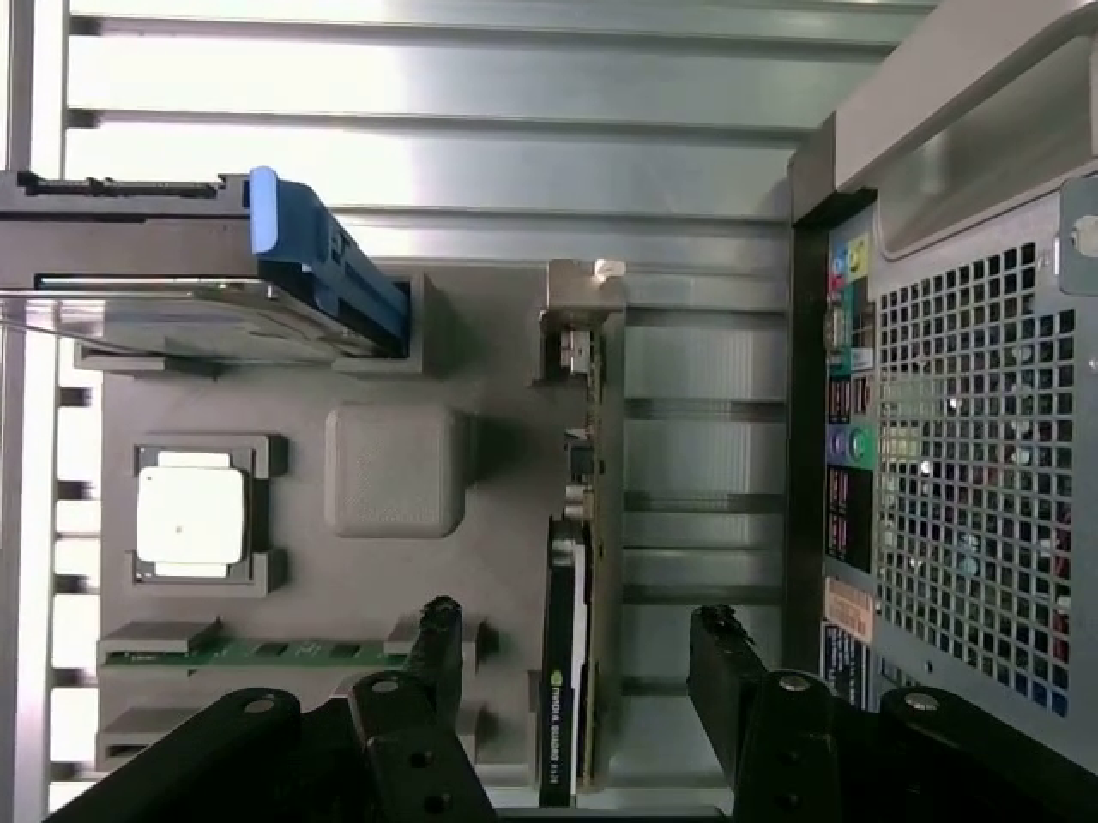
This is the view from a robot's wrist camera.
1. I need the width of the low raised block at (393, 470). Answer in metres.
Maybe 0.030 m.
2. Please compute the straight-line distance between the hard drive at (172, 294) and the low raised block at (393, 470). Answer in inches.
Somewhere around 2.3 in.
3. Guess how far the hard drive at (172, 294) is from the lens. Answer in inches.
I'd say 5.5 in.
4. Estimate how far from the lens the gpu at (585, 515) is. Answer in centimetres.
Maybe 20.9 cm.
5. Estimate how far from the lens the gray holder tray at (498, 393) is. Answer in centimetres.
About 28.4 cm from the camera.
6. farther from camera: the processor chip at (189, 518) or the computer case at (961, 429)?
the processor chip
